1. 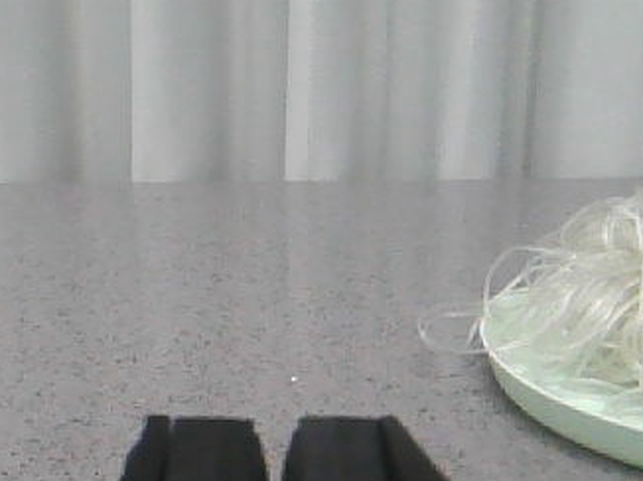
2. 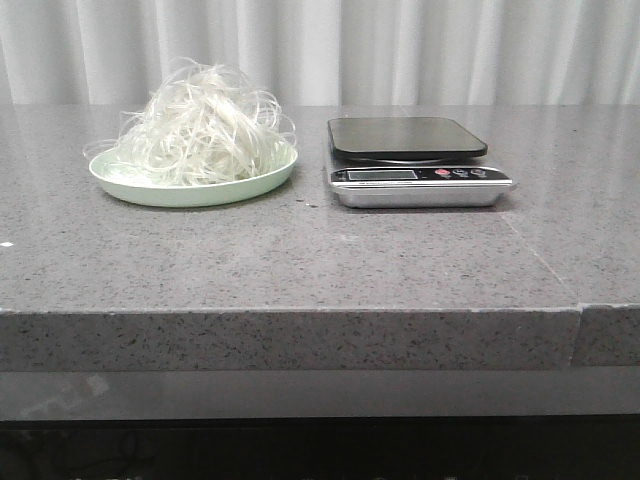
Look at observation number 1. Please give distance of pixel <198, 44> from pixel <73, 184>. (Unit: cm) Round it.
Roughly 15 centimeters

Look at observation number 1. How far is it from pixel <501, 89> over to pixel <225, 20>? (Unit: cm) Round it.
Roughly 24 centimeters

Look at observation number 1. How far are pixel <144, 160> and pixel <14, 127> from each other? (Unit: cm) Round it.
Roughly 11 centimeters

